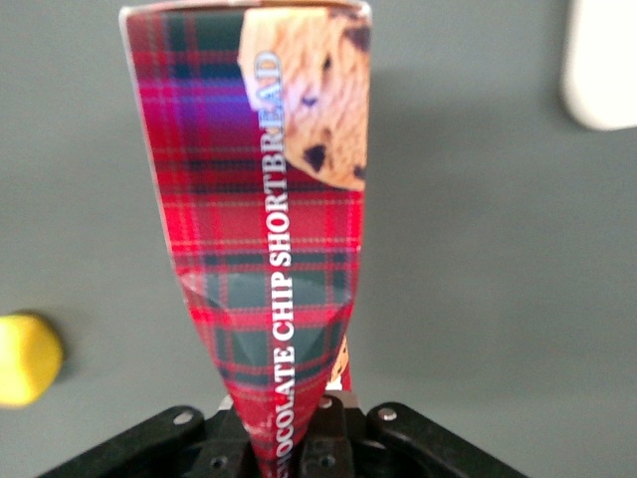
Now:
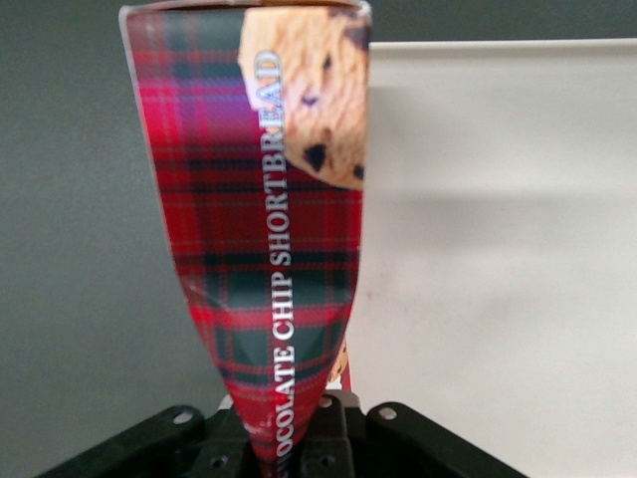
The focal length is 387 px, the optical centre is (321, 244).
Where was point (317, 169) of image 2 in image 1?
moved
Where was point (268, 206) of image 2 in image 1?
moved
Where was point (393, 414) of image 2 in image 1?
on the gripper
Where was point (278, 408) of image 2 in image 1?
moved
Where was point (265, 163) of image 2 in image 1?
moved
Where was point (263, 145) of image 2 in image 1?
moved
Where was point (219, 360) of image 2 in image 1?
on the gripper
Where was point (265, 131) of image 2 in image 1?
moved
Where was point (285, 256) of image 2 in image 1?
moved
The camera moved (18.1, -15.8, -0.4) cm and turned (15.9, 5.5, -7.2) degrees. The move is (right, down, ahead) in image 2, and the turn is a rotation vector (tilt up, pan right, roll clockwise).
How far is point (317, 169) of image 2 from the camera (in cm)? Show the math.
In image 1: it moved, so can't triangulate
Estimated depth ≈ 7.3 cm
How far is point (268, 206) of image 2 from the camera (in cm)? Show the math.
In image 1: it moved, so can't triangulate
Estimated depth ≈ 7.5 cm
